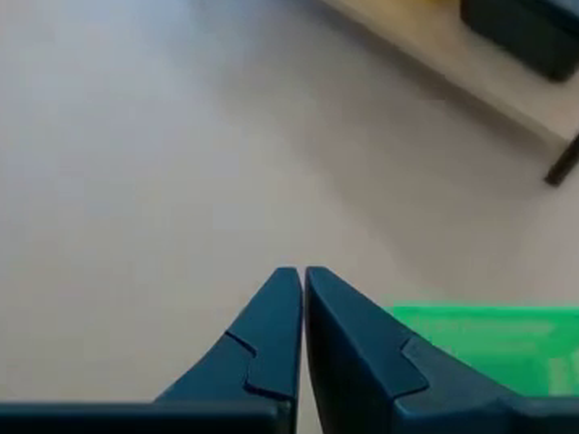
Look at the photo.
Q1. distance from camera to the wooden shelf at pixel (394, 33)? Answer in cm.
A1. Roughly 40.1 cm.

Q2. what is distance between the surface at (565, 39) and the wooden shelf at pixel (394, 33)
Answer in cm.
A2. 12.0 cm or so.

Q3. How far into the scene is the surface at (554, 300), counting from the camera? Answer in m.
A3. Maybe 0.345 m.

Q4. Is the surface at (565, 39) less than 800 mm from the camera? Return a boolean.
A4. True

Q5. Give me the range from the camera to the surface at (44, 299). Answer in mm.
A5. Around 363 mm.

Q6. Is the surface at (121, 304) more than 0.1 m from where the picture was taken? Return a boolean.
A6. True

